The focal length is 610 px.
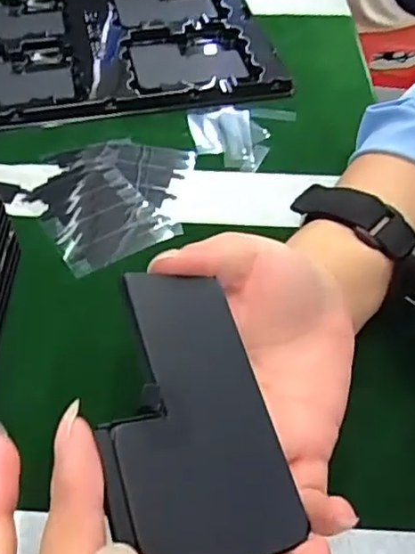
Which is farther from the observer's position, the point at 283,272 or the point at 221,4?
the point at 221,4

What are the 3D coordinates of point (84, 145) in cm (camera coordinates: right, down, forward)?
(-9.0, -9.6, 43.4)

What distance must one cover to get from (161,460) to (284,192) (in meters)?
0.273

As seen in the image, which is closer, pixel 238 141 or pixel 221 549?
pixel 221 549

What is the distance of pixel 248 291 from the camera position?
24.2cm

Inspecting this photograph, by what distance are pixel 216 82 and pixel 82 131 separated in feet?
0.375

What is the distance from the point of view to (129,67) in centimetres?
48.6

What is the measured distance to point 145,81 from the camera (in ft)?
1.552

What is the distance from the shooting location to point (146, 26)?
1.740 feet

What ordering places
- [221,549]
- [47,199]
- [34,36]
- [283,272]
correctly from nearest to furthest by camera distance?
[221,549], [283,272], [47,199], [34,36]

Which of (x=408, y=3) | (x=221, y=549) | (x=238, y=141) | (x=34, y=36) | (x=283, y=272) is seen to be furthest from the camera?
(x=408, y=3)

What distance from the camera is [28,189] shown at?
403 millimetres

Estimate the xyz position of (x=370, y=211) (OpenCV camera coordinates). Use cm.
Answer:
(8.2, -3.3, 31.0)

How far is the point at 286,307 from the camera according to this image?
0.253 meters

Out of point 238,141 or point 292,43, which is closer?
point 238,141

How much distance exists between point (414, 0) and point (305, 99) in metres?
0.839

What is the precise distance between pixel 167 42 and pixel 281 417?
1.268 ft

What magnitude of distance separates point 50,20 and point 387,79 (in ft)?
3.955

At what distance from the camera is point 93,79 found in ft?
1.544

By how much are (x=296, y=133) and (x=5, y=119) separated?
0.217 metres

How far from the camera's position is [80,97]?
0.469 meters

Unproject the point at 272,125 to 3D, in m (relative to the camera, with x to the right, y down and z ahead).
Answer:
(0.048, -0.114, 0.455)

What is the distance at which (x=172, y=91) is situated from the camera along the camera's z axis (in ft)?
1.521
